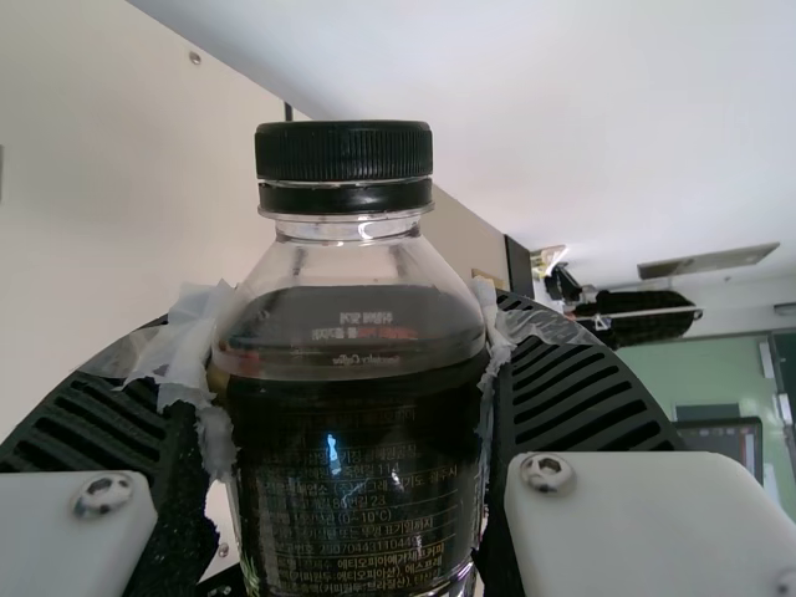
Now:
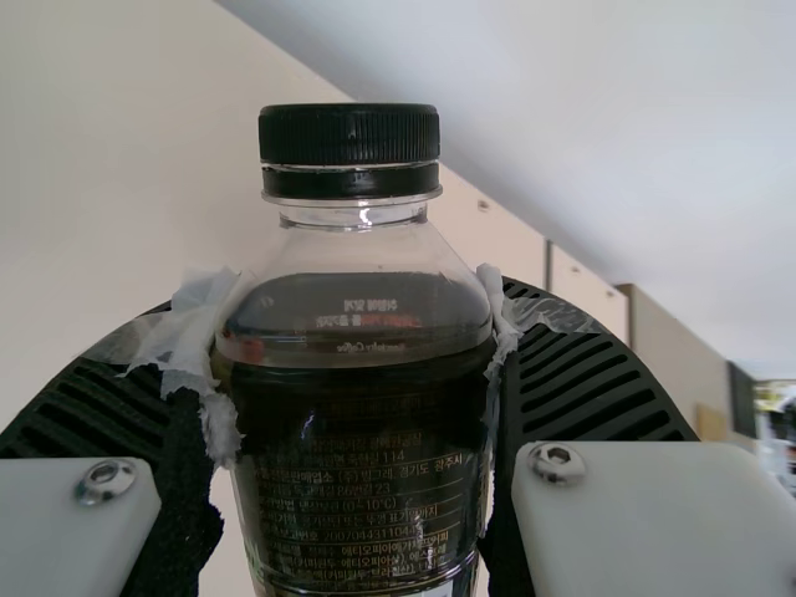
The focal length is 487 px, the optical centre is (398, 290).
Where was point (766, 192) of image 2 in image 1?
[473, 25]
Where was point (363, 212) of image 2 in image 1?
moved
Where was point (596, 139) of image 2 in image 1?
out of view
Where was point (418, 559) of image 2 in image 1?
moved
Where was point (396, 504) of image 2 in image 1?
moved
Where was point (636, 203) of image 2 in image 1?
[368, 44]
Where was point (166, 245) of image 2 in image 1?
out of view
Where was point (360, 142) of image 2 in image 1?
moved
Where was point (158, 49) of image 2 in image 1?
out of view
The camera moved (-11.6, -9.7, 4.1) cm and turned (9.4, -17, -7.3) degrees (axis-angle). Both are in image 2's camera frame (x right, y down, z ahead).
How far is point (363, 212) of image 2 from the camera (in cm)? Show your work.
Same point in image 1: it moved, so can't triangulate
Depth ≈ 9.7 cm
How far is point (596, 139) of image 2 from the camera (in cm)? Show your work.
Same point in image 1: out of view, so can't triangulate
Depth ≈ 53.1 cm
